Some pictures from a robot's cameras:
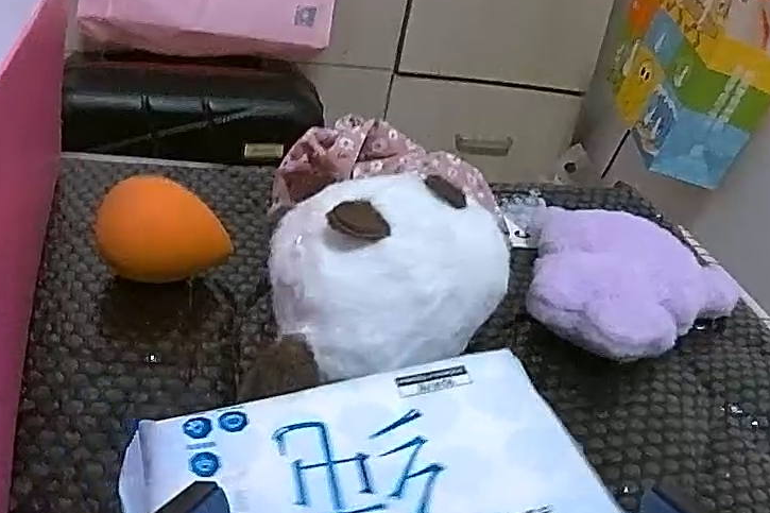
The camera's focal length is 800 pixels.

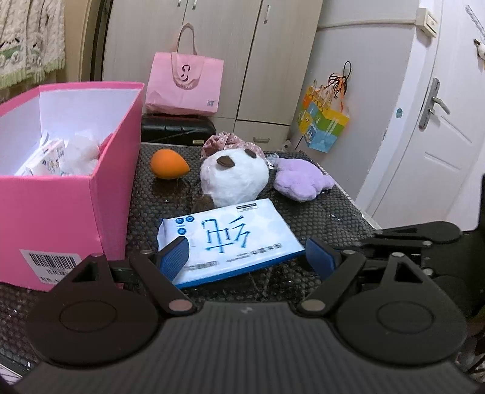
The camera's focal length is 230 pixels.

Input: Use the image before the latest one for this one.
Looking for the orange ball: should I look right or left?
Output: left
